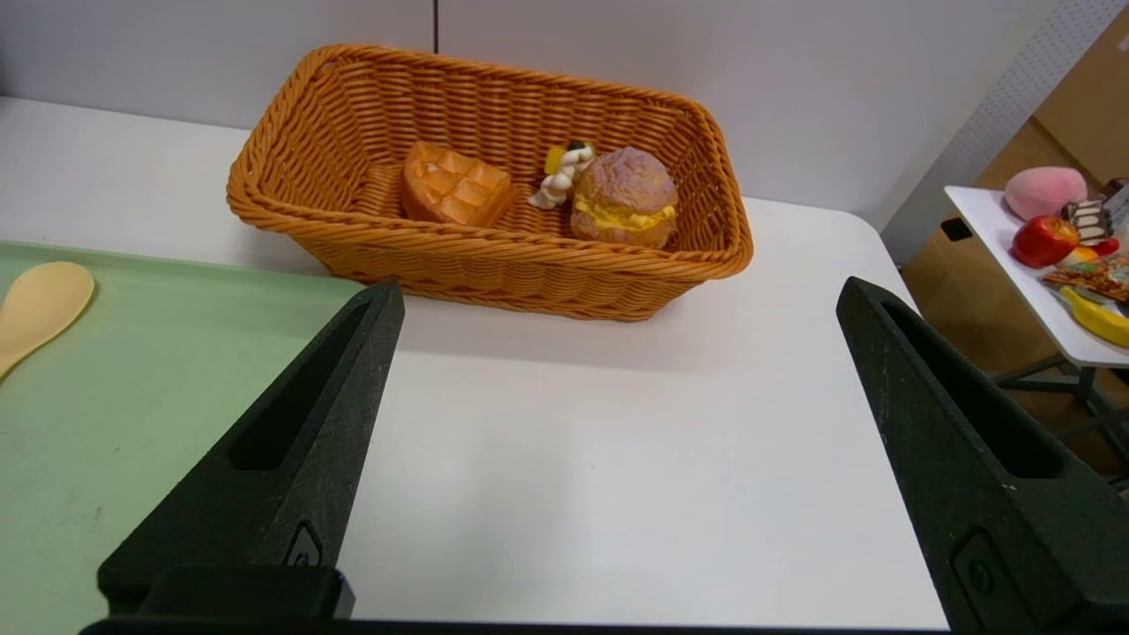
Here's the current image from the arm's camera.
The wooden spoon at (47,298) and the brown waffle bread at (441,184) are 23.8 centimeters apart.
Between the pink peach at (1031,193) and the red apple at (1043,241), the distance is 14.7 centimeters.
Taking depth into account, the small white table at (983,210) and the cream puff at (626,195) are 104.0 centimeters apart.
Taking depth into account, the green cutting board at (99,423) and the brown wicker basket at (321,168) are 20.0 centimeters apart.
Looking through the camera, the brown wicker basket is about 39.1 centimeters away.
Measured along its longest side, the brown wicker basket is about 29.8 centimeters.
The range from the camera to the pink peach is 102.6 centimeters.
